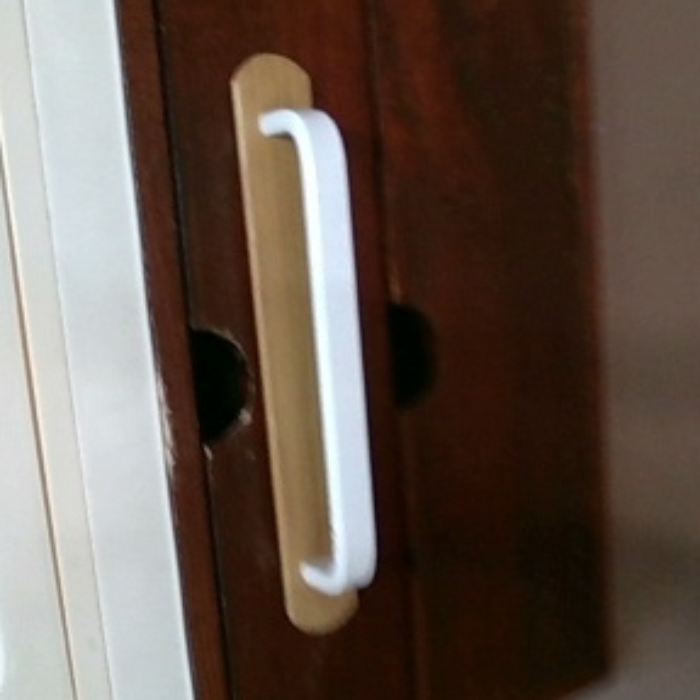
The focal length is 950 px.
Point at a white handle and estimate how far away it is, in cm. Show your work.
Location: (343, 569)
Opposite edges: (300, 110), (345, 592)
Span in the image = √((345 − 300)² + (592 − 110)²) = 484 px
Physical span ≈ 16.1 cm
Distance = focal length × physical span / span in the image = 950 × 16.1 / 484 = 31.6 cm
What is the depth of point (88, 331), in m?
0.301
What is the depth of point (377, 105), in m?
0.344
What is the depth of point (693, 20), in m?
0.349
